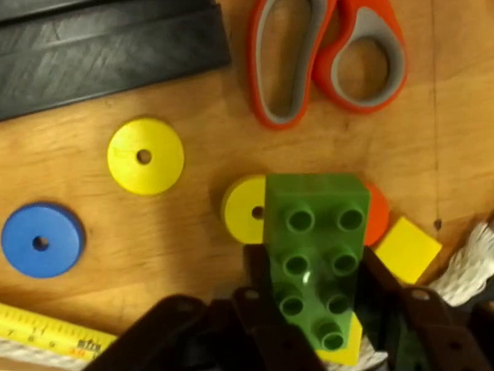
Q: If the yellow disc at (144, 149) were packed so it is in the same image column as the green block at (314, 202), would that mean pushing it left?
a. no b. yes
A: a.
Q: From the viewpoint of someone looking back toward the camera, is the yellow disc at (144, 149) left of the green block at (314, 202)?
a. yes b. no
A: b.
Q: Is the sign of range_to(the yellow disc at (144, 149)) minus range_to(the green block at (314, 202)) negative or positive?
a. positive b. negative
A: a.
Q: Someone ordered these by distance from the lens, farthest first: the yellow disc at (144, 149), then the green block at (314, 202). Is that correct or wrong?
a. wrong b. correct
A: b.
